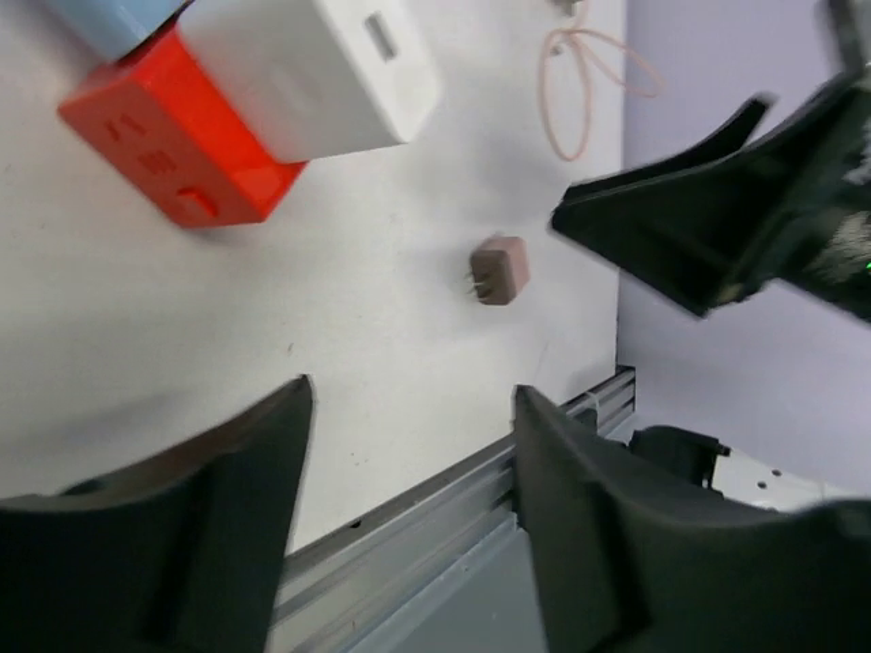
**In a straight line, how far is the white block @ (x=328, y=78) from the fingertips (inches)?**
3.5

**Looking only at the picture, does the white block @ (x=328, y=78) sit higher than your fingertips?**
yes

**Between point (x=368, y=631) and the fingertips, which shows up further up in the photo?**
the fingertips

